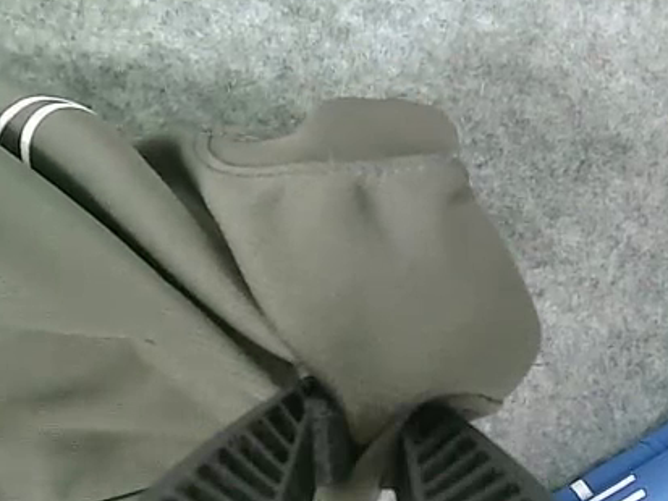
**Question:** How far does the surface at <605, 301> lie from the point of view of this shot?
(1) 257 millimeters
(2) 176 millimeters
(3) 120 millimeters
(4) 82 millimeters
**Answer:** 1

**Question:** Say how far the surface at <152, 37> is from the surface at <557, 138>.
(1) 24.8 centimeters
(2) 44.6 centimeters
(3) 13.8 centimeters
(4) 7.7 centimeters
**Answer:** 3

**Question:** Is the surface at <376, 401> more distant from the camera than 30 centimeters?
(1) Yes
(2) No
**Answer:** 2

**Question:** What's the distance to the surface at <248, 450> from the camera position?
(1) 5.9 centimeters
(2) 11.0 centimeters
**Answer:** 2

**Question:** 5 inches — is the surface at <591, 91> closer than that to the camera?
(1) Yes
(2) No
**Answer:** 2

